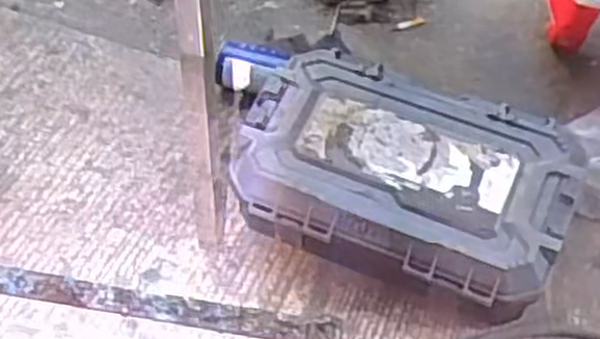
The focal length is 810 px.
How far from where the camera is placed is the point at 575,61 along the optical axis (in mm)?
1189

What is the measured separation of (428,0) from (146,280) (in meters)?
0.609

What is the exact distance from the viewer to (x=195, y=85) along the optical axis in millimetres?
793

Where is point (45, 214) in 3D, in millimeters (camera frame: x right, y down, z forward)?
(-311, 55, 998)

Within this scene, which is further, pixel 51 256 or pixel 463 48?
pixel 463 48

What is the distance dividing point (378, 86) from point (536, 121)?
182mm

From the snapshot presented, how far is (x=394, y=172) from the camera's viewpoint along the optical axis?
2.908ft

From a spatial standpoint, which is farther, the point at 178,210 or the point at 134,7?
the point at 134,7

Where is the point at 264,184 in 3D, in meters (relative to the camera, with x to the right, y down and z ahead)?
(-0.040, 0.017, 0.908)

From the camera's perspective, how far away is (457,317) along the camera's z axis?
2.984ft

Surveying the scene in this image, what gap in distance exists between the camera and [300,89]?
0.950m

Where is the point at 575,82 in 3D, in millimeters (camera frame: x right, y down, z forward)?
(397, -125, 1160)

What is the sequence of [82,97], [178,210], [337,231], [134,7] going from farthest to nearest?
1. [134,7]
2. [82,97]
3. [178,210]
4. [337,231]

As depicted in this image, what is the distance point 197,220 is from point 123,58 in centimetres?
32.4

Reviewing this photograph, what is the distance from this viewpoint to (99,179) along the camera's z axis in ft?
3.404

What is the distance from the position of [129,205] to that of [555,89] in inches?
24.22

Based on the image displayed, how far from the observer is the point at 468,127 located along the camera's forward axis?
0.907 meters

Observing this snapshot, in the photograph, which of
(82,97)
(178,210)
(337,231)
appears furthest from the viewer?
(82,97)

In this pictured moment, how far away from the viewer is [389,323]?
3.005ft

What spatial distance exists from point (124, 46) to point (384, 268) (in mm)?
535

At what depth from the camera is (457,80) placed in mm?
1159

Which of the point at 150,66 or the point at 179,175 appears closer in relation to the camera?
the point at 179,175

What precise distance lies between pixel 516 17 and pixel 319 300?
0.577m
